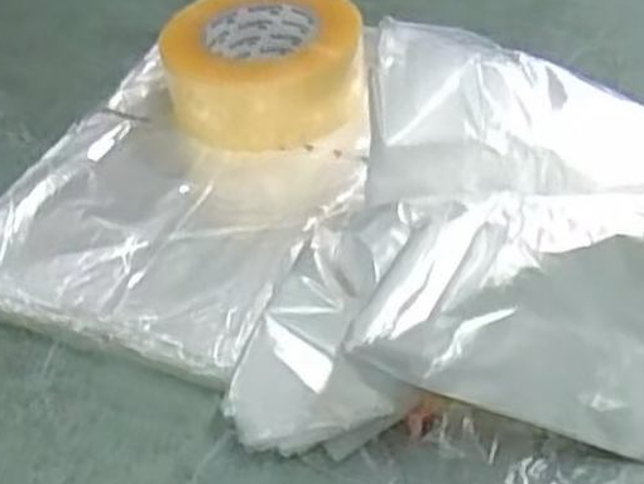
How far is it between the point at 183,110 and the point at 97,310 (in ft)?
0.544

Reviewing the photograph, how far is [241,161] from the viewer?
614 millimetres

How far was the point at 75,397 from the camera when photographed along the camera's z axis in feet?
1.692

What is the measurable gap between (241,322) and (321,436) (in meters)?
0.079

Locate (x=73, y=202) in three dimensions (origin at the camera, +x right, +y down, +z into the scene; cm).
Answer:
(-15.3, -2.4, 58.4)

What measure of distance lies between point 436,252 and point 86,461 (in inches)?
8.54

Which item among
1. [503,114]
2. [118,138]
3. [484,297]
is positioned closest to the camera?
[484,297]

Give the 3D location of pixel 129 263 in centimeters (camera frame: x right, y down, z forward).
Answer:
(-11.2, 1.3, 54.8)

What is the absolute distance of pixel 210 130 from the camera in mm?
626

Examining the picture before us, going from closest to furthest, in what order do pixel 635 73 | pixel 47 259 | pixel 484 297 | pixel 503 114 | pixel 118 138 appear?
pixel 484 297
pixel 503 114
pixel 47 259
pixel 118 138
pixel 635 73

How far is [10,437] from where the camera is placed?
497 millimetres

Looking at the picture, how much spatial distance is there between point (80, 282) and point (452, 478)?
23.9 centimetres

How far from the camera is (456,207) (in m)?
0.414

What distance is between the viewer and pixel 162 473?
0.473 m

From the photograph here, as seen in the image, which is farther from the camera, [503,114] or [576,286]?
[503,114]

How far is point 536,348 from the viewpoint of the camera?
1.374 feet

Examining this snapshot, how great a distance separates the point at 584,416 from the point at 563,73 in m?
0.169

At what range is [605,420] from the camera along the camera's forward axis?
0.436 meters

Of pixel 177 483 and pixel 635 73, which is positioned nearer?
pixel 177 483

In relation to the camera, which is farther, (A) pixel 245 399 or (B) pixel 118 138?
(B) pixel 118 138

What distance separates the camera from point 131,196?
58.9cm

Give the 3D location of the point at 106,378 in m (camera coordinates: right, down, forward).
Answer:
(-0.121, 0.077, 0.525)
